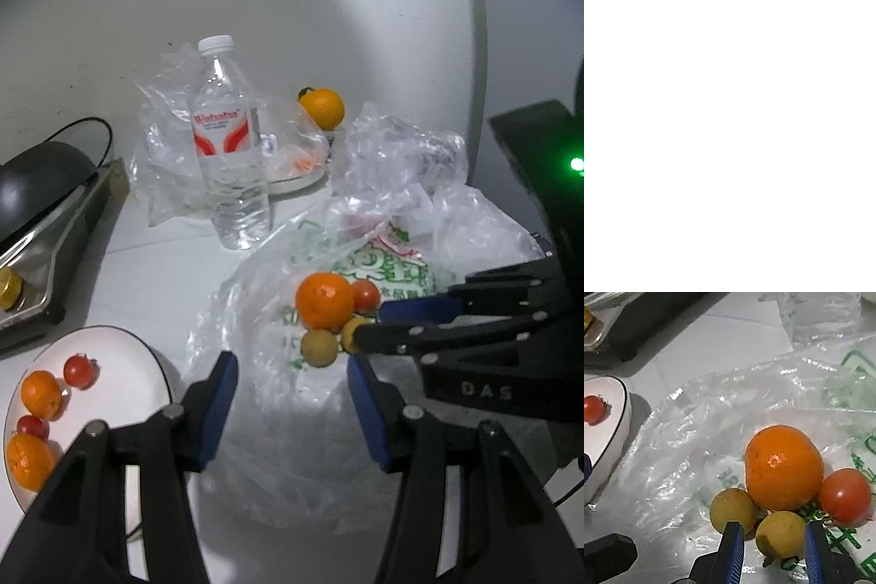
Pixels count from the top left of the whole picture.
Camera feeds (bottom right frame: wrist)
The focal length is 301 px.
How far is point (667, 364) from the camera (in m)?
0.308
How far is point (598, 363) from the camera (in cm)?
35.0
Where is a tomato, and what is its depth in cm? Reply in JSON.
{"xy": [845, 497], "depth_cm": 13.8}
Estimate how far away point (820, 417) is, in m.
0.183
